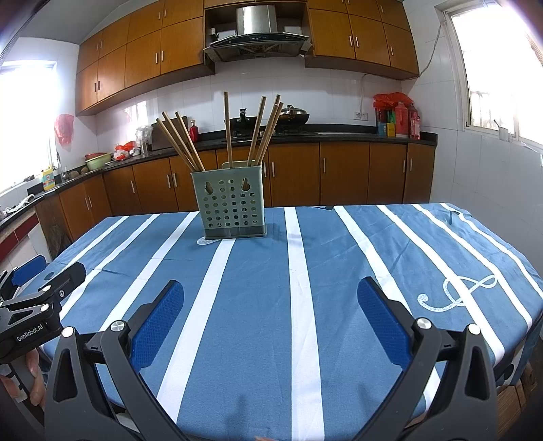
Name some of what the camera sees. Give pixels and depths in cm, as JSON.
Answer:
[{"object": "blue striped table", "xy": [339, 258], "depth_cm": 32.6}, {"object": "pale green perforated utensil holder", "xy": [231, 202], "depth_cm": 37.9}]

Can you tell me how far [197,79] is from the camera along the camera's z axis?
63.04 inches

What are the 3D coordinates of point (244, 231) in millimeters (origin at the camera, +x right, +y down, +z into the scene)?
(-52, 22, 407)

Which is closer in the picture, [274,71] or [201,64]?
[201,64]

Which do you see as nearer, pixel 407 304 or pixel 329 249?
pixel 407 304

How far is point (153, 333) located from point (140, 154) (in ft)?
7.40

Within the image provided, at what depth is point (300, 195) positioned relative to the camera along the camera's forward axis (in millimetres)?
1545

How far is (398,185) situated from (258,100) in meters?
1.46

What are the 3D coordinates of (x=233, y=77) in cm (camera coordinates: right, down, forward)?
(-35.5, -134.3, 162.1)

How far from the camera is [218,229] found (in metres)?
0.40

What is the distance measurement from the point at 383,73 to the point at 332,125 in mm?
838

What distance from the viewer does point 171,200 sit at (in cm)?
152.2

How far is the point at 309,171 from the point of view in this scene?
1470mm

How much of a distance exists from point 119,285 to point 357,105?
2232 millimetres

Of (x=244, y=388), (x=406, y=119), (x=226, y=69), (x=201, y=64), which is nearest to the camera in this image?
(x=244, y=388)

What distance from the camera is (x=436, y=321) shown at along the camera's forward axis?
6.88 inches

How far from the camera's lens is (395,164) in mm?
1443

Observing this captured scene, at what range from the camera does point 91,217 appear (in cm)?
124.5
